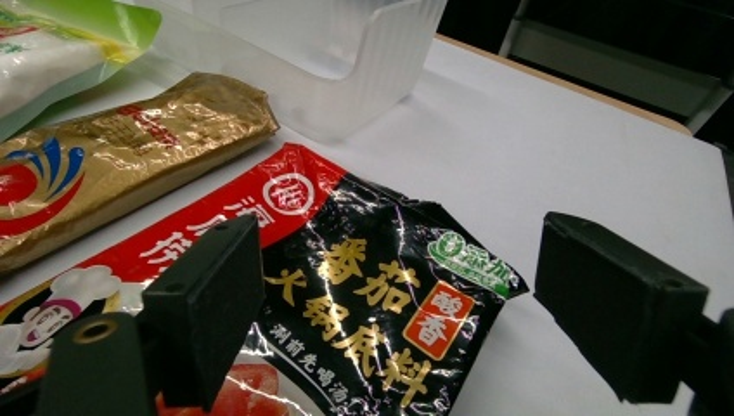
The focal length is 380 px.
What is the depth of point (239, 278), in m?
0.08
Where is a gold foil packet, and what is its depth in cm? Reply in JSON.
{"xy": [87, 167], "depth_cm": 18.6}
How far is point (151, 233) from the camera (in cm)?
15.4
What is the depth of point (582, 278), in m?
0.08
